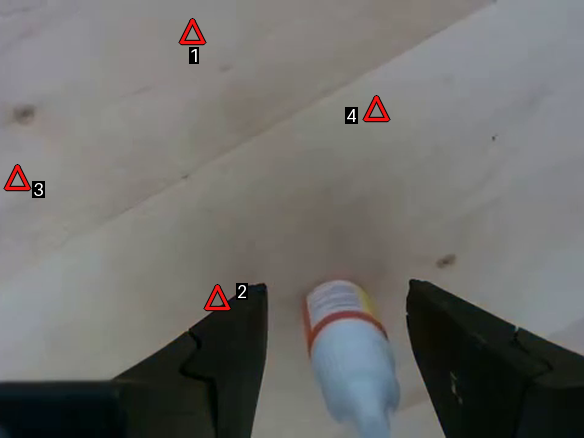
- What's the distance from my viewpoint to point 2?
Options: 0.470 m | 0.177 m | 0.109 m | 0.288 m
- 0.109 m
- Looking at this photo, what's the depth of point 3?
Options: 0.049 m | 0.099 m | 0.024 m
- 0.099 m
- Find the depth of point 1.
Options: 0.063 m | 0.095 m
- 0.095 m
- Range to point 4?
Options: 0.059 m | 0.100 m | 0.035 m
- 0.100 m
